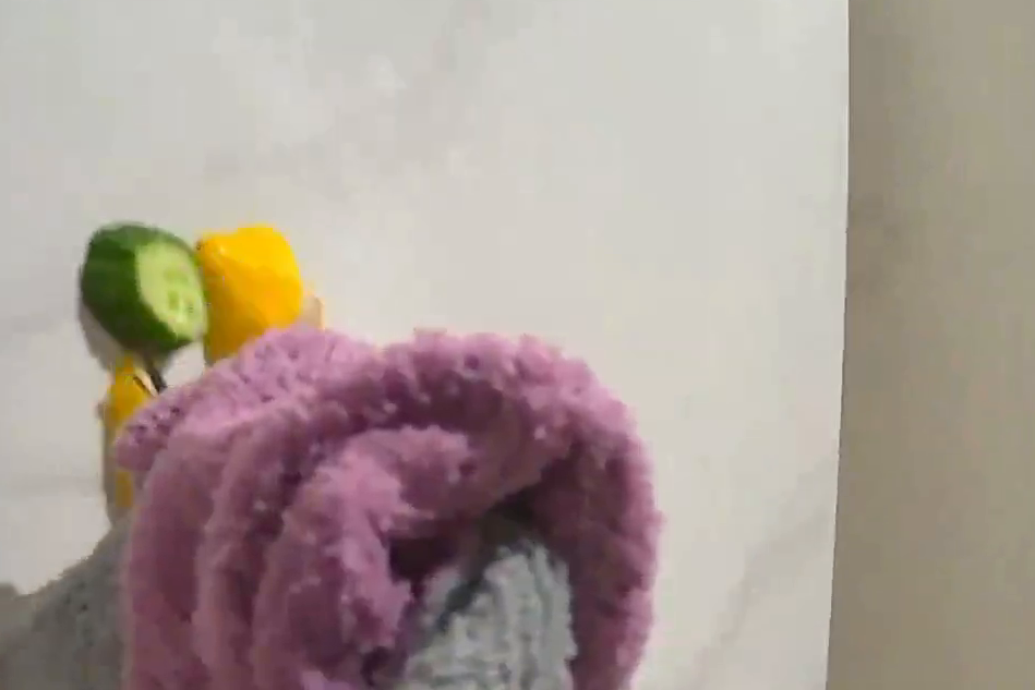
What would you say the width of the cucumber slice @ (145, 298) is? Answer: 1.0 inches
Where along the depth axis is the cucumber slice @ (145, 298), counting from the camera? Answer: 7.9 inches
